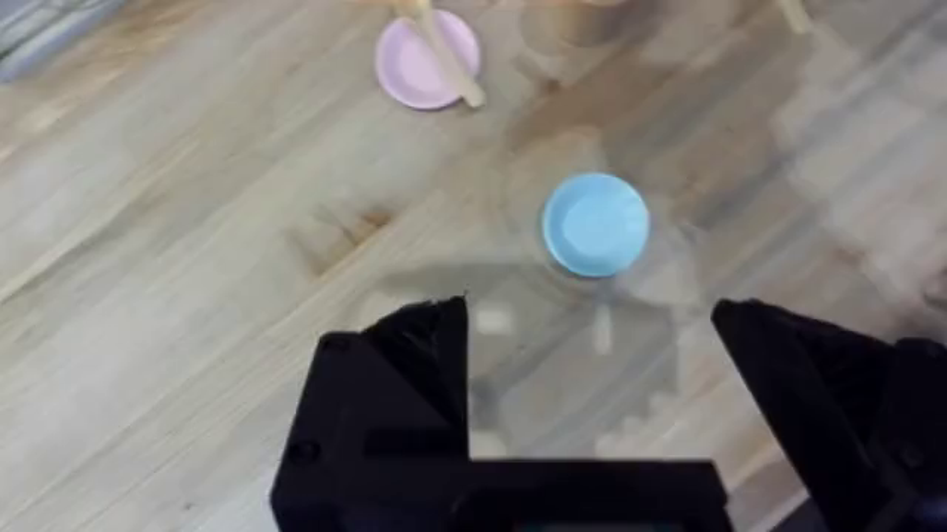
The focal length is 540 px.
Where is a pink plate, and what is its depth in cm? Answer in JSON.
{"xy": [412, 82], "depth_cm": 42.1}
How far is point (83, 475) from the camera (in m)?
0.399
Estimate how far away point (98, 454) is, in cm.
40.1
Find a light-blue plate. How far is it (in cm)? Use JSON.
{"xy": [597, 219], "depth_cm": 41.1}
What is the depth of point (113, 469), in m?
0.400
